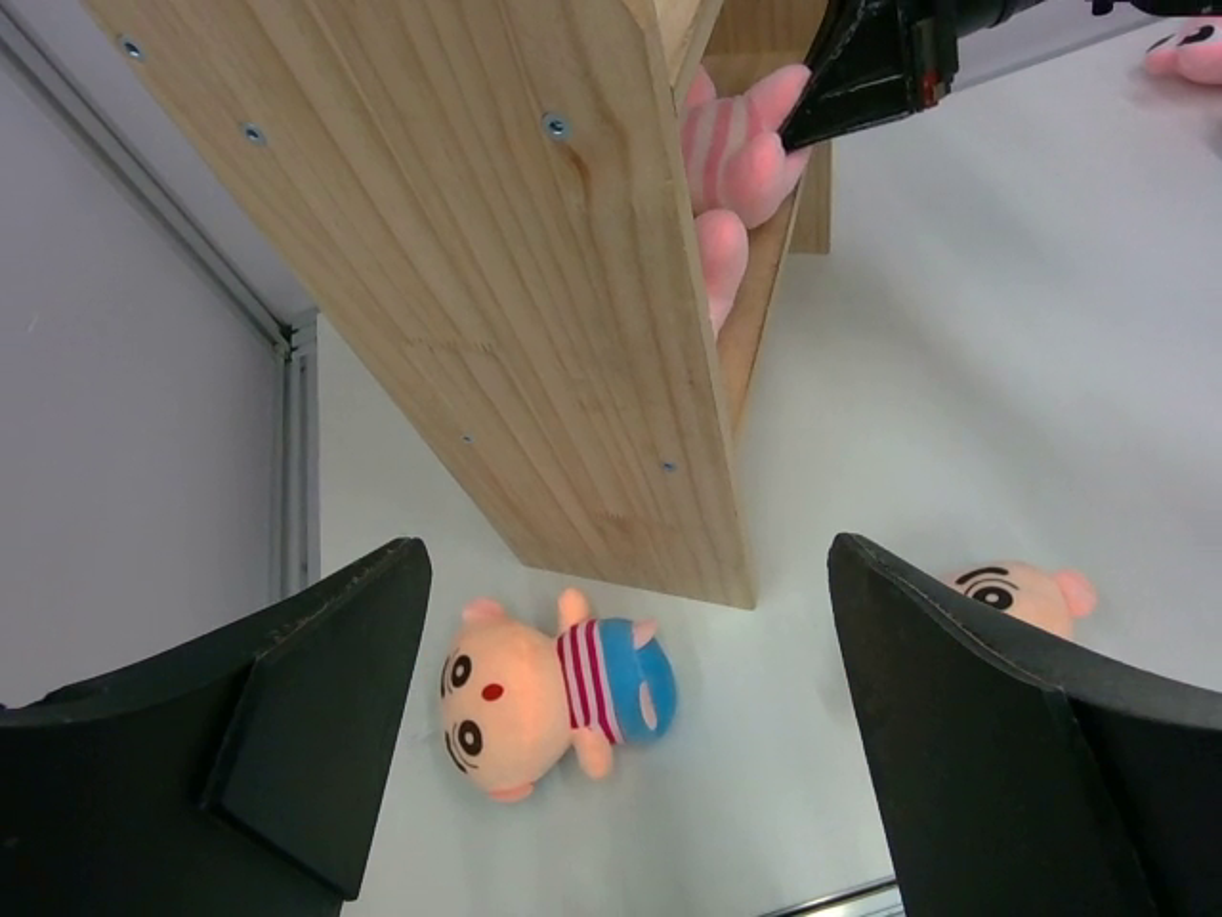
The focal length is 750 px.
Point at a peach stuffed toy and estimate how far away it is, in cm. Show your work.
Pixel: (527, 696)
Edge pixels: (442, 706), (673, 680)
Apparent span = sqrt((673 - 442)^2 + (706 - 680)^2) = 232 px
Actual span ≈ 15.9 cm
Distance from the camera = focal length * actual span / apparent span = 750 * 15.9 / 232 = 51.4 cm
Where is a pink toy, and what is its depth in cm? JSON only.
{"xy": [1045, 600], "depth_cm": 45.0}
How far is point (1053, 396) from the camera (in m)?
0.61
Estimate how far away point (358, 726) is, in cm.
11.2
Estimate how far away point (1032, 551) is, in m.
0.55
